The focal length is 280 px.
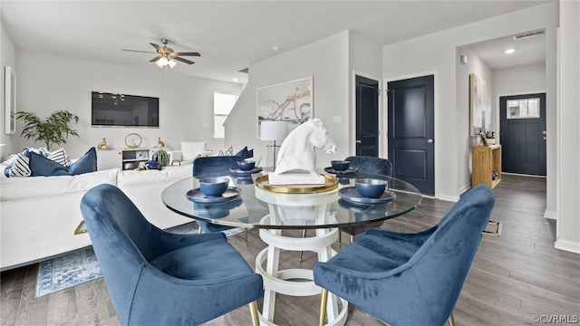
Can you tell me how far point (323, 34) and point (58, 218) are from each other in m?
3.93

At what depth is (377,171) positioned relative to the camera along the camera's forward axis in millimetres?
2342

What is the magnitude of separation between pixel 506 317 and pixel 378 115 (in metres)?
3.69

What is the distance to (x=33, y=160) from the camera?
2.20 metres

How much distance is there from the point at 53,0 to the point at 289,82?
3.29m

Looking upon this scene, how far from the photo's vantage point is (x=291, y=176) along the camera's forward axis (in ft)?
4.96

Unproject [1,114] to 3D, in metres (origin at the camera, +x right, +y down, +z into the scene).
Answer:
(-3.89, -0.65, 3.75)

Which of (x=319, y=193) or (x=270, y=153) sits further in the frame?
(x=270, y=153)

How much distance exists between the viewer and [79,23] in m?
3.82

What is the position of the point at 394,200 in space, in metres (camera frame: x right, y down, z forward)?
(0.50, 0.18, 1.34)

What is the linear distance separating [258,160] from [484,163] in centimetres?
382

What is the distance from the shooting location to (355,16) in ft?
12.0

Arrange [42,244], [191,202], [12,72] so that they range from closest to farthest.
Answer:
[191,202], [42,244], [12,72]

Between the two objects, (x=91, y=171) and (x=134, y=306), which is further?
(x=91, y=171)

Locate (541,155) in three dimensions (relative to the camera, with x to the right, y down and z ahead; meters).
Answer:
(5.67, -0.17, 6.28)

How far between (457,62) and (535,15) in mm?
941

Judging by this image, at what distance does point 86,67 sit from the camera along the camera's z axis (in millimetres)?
5703

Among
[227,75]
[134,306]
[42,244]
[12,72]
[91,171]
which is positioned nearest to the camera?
[134,306]

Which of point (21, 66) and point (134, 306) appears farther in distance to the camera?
point (21, 66)

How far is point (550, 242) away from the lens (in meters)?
2.55

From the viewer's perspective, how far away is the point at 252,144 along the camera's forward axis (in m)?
5.96

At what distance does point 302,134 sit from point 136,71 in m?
6.27

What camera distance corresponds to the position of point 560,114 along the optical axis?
2473 mm
